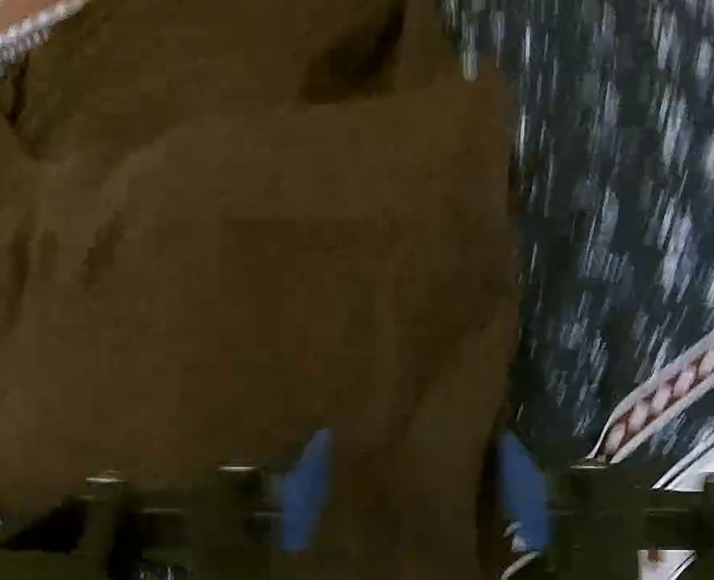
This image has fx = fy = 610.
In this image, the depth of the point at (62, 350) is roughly 0.203 m.
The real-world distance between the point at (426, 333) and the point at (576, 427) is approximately 0.050 m.
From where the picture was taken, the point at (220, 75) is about 0.258 m away.
